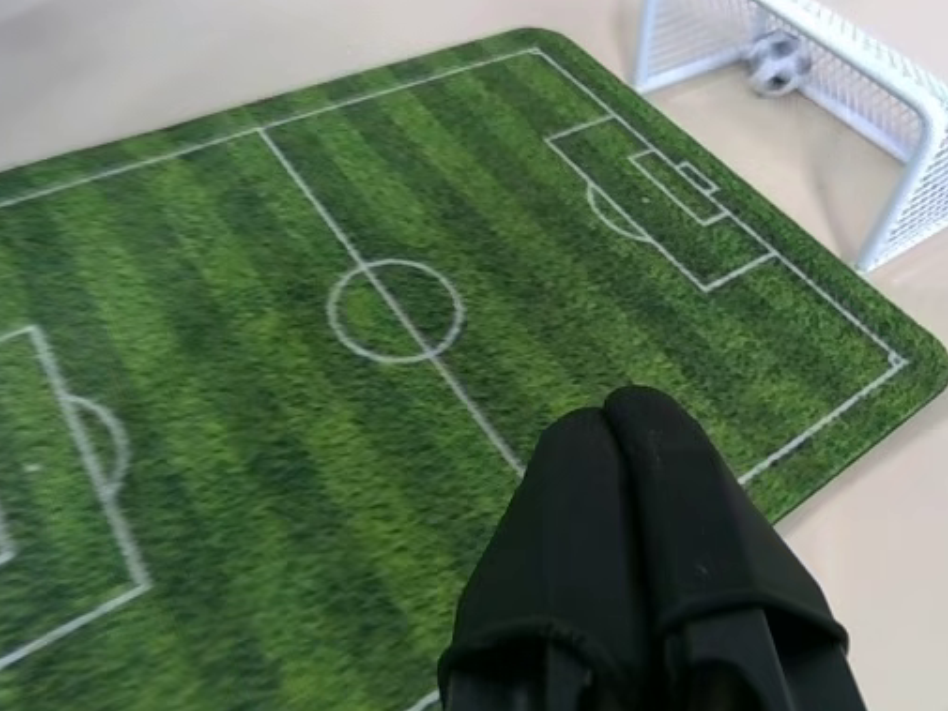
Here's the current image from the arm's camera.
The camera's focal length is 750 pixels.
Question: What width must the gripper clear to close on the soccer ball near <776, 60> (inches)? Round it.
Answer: 1 in.

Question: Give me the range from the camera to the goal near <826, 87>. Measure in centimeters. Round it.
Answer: 29 cm.

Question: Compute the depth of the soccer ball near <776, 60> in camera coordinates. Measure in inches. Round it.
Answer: 11 in.

